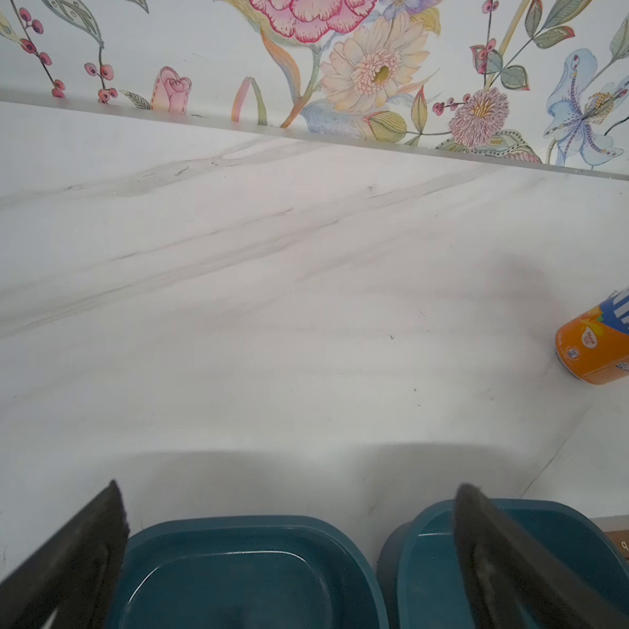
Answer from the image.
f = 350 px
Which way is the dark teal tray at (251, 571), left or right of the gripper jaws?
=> left
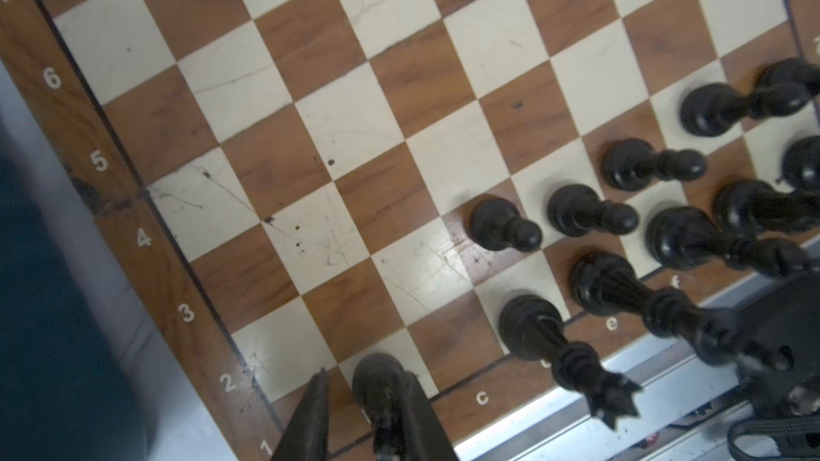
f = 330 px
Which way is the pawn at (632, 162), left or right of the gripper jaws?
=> right
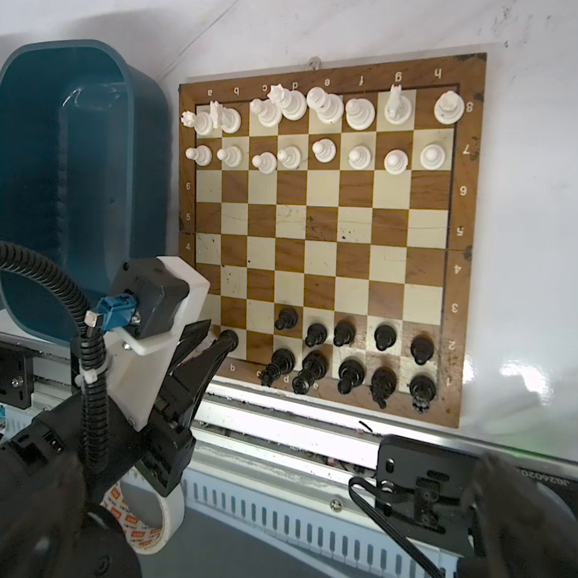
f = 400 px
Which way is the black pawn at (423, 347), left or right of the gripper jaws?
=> right
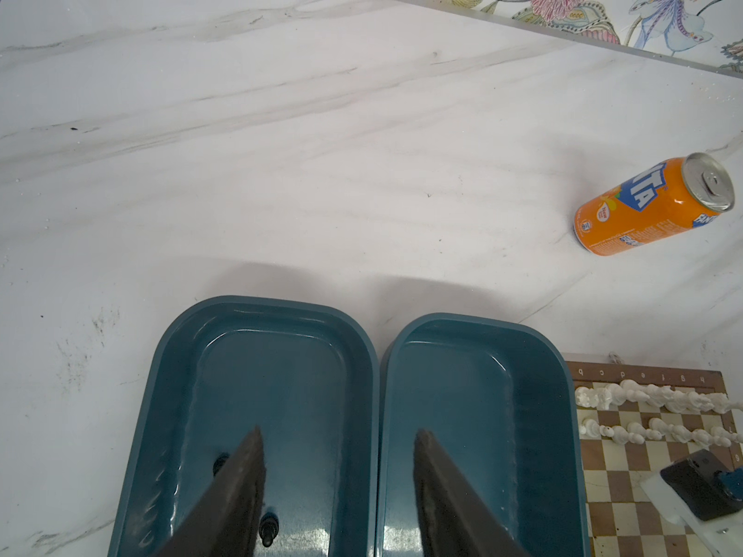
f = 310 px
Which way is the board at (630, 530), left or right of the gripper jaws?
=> right
